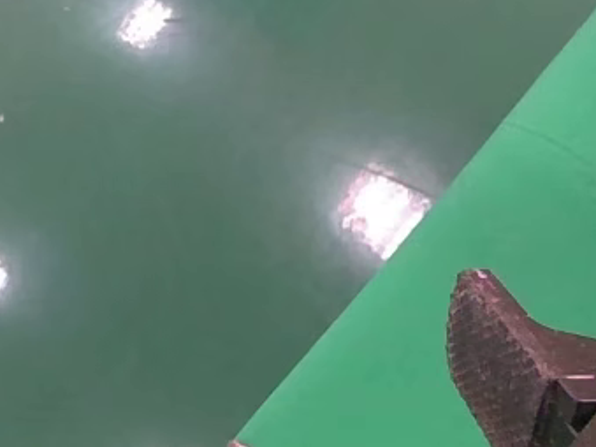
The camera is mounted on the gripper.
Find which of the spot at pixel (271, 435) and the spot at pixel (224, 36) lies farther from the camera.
the spot at pixel (224, 36)
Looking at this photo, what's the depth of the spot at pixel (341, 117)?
38 centimetres
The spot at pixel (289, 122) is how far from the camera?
40 centimetres
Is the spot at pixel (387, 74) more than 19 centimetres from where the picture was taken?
yep
